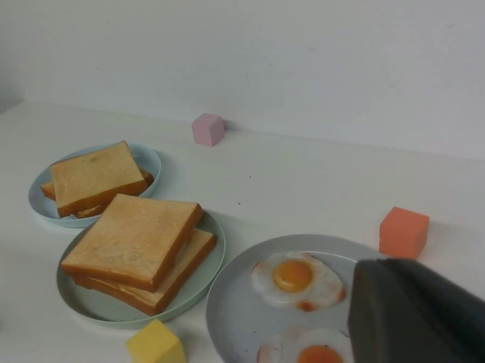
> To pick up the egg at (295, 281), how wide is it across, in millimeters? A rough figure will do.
In reality, the egg at (295, 281) is 85 mm wide.
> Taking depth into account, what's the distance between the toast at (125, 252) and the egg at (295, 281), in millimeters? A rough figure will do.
The vector from the toast at (125, 252) to the egg at (295, 281) has a length of 172 mm.
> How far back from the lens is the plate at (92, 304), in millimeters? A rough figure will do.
As far as I can tell, the plate at (92, 304) is 505 mm from the camera.
